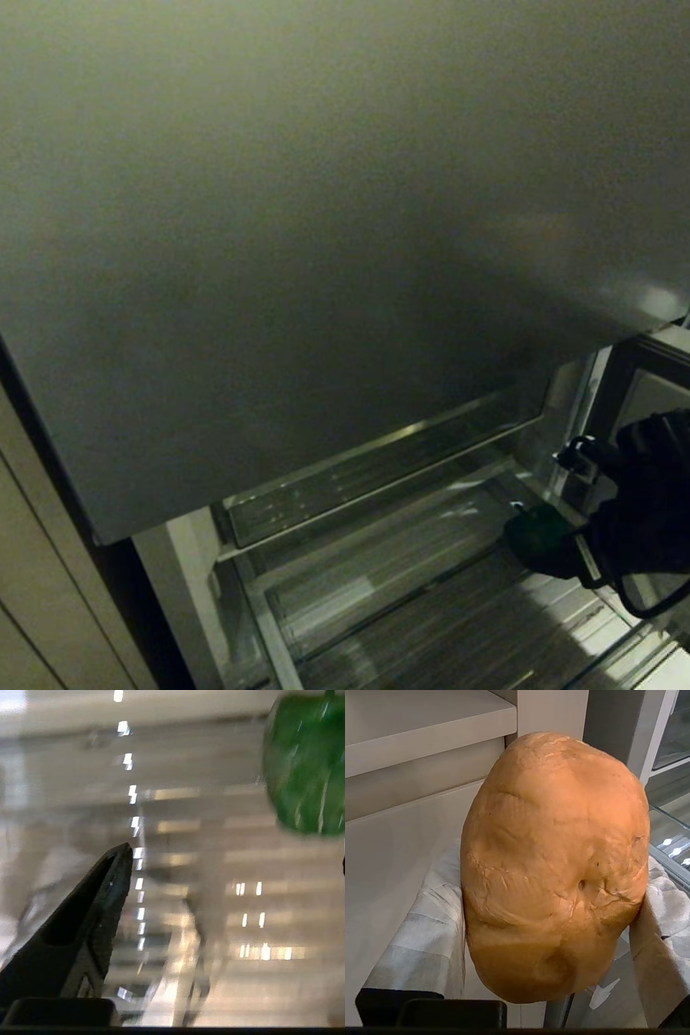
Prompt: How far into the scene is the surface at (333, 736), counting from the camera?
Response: Close to 142 mm.

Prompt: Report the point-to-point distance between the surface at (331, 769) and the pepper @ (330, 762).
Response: Around 4 mm.

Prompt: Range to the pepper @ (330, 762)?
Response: Roughly 145 mm.

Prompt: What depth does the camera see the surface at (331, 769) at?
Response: The surface at (331, 769) sits about 145 mm away.

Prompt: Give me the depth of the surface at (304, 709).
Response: I'd say 145 mm.

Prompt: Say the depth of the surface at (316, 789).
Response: The camera is 150 mm from the surface at (316, 789).

